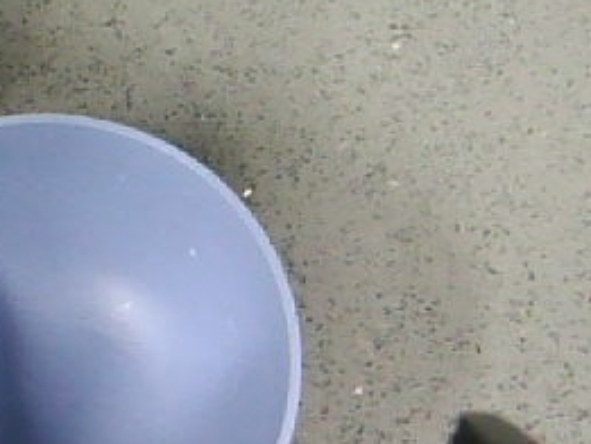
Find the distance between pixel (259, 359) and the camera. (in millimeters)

317

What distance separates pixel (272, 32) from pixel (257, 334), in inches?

5.9

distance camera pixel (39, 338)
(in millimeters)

356

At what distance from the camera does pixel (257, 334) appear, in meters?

0.318

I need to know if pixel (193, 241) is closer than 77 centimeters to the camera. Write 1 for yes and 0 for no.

1

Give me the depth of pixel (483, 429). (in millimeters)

113

